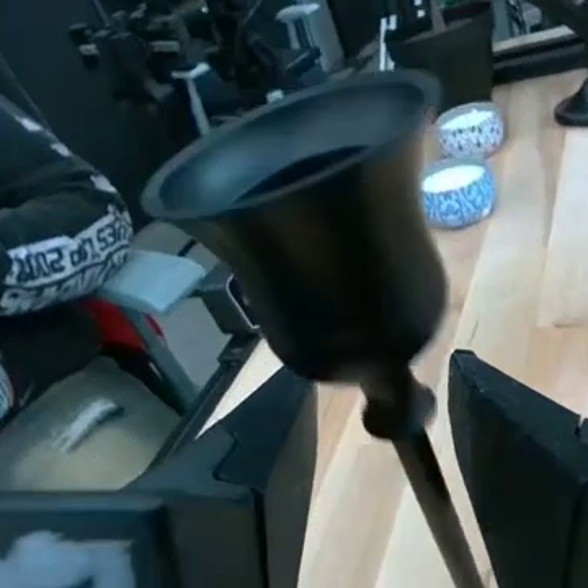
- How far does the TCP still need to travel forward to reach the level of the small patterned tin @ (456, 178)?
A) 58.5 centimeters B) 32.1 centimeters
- B
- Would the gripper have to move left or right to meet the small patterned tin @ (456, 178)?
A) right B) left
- A
